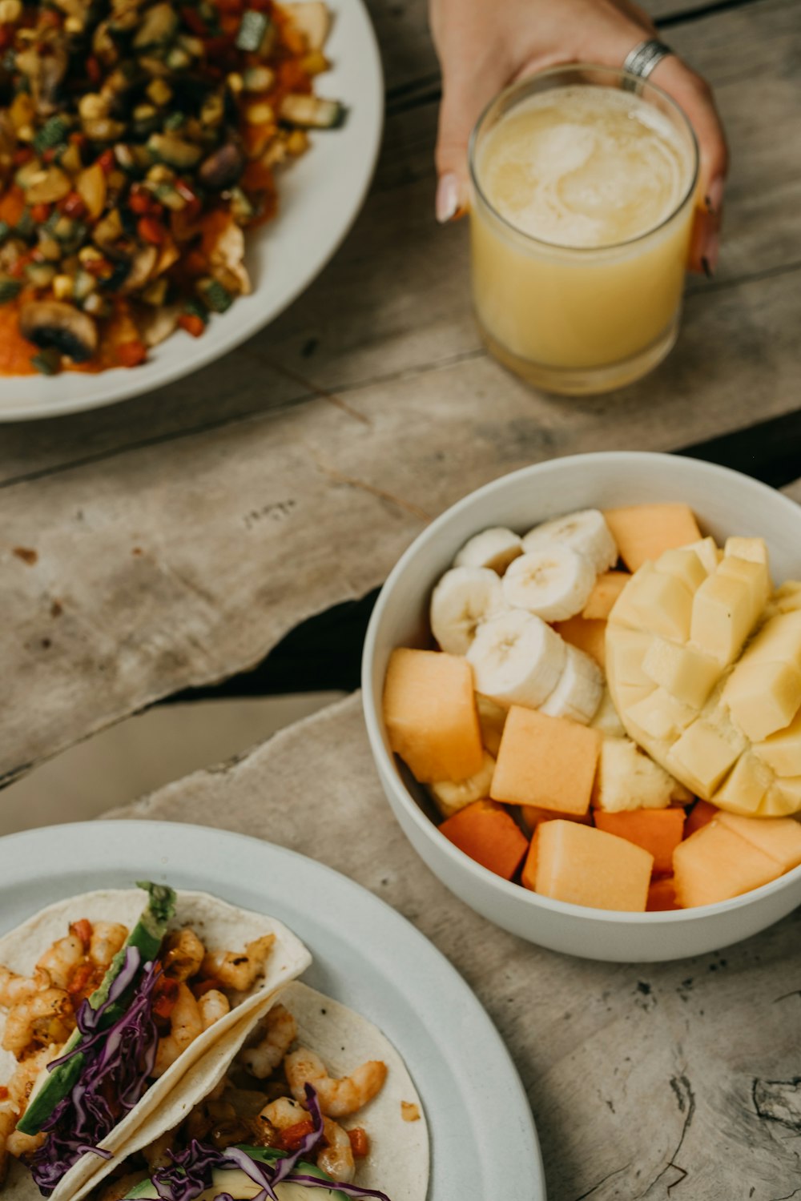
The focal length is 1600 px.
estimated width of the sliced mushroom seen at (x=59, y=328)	18 mm
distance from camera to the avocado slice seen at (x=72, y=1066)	482 mm
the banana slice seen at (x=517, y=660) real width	31 mm
